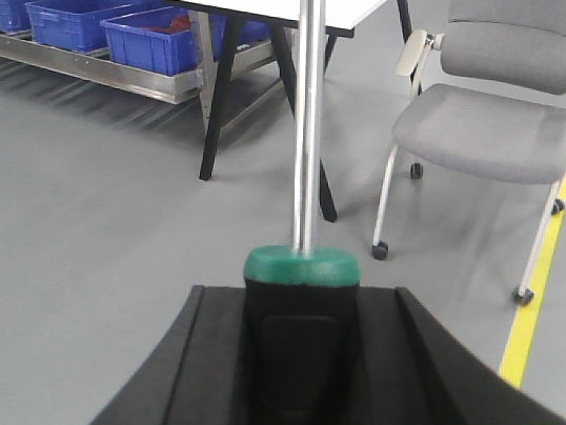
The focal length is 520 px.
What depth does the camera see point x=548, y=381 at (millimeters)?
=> 1346
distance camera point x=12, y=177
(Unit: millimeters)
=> 2143
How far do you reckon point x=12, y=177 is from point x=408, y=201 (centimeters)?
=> 157.5
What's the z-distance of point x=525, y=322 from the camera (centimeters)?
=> 149.3
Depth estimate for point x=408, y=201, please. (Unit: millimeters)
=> 1939
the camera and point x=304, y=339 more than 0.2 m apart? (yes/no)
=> No
